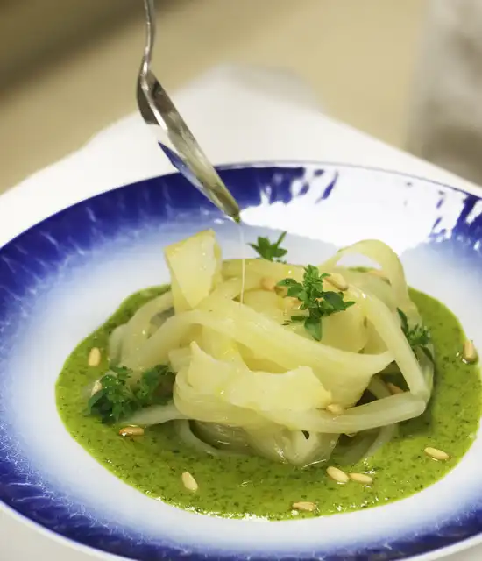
Could you estimate how far the parsley sprig @ (128, 394) is from the camera? Round it.

roughly 22in

If I'm looking through this camera, how far away is the pale yellow vegetable strip @ (267, 345)? Round it.

roughly 21in

